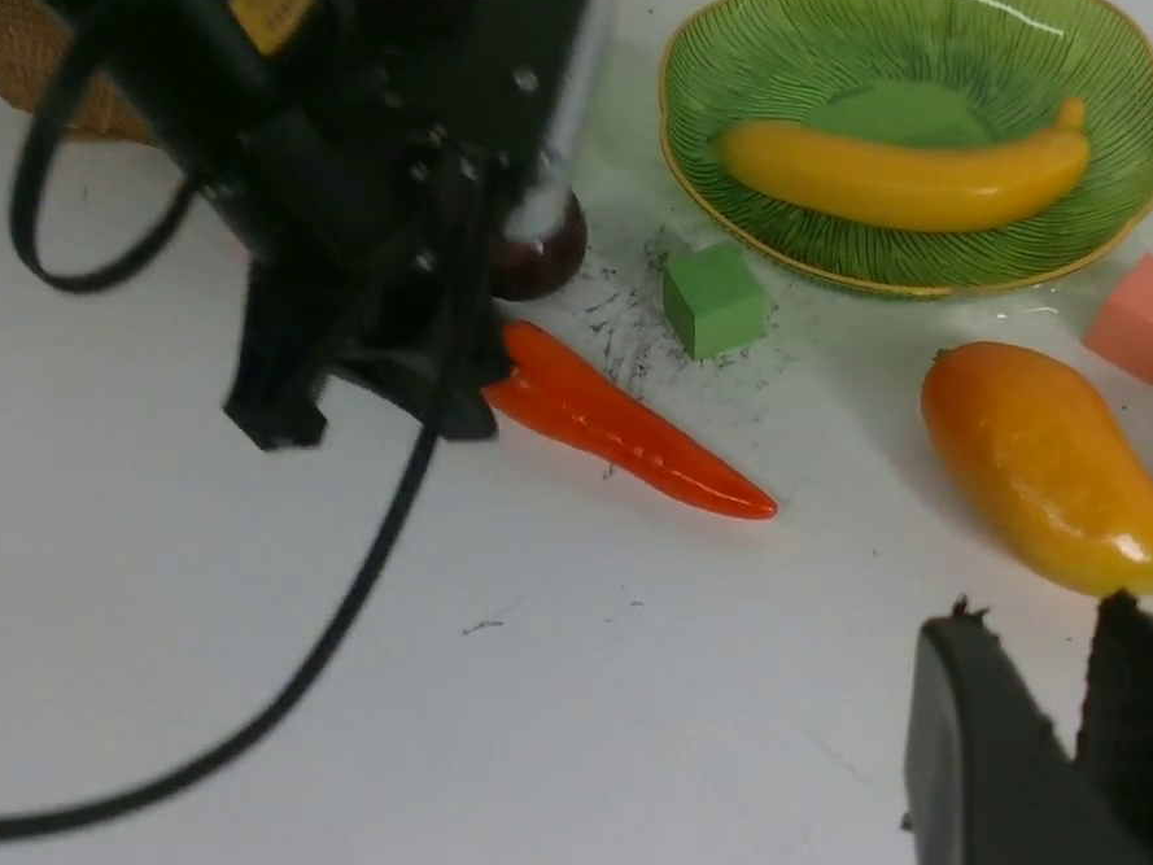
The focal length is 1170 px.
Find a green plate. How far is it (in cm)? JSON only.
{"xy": [911, 43], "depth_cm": 65.0}
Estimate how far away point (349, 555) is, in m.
0.502
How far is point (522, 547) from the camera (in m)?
0.499
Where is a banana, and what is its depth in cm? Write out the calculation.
Location: (882, 186)
Edge pixels: (743, 184), (1087, 160)
Size in the image = sqrt((1087 - 743)**2 + (184 - 160)**2) = 345 px
Actual size ~ 16.0 cm
Distance from the camera = focal length * actual size / size in the image = 1170 * 16.0 / 345 = 54.3 cm
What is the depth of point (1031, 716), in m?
0.092
